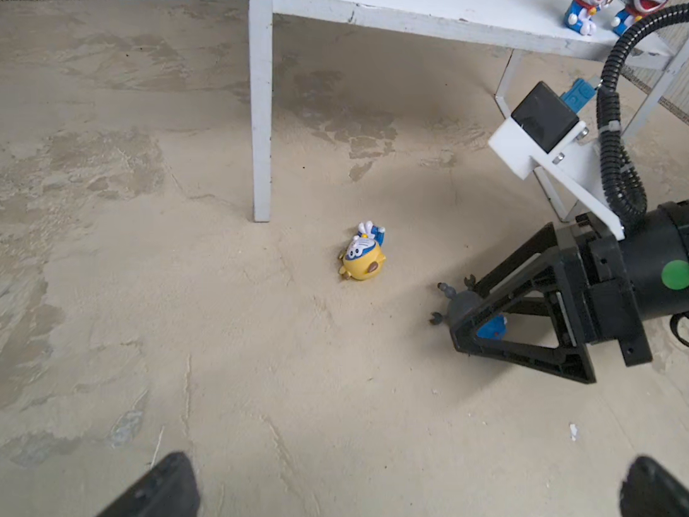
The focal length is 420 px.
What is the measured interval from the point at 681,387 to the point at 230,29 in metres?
0.565

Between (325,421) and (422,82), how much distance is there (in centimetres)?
39.4

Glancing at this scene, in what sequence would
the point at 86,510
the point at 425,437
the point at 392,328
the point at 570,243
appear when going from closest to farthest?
the point at 570,243 < the point at 86,510 < the point at 425,437 < the point at 392,328

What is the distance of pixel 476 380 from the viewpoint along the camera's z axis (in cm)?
28.2

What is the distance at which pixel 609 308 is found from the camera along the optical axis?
0.645ft

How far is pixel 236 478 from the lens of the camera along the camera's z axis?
24.0 cm

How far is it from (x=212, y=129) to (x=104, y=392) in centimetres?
22.8

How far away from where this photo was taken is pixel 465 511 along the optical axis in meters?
0.236

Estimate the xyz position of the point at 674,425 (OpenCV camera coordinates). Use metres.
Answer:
(0.237, 0.113, 0.273)

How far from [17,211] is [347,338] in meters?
0.236

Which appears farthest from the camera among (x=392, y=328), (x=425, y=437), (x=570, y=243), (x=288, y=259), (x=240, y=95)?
(x=240, y=95)

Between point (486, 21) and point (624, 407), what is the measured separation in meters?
0.265

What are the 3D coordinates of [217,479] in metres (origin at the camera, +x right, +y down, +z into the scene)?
(-0.062, 0.106, 0.240)

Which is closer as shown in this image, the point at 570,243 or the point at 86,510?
the point at 570,243

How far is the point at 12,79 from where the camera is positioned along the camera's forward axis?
412mm

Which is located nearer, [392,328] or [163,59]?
[392,328]

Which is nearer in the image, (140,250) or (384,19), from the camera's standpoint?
(384,19)

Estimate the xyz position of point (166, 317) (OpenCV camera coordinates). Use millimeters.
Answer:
(-108, 33, 292)

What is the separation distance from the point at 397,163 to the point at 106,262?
0.793ft

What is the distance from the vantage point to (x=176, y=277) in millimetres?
309

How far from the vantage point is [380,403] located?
0.880ft

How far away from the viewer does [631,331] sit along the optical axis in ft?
0.633

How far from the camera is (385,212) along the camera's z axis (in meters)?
0.367
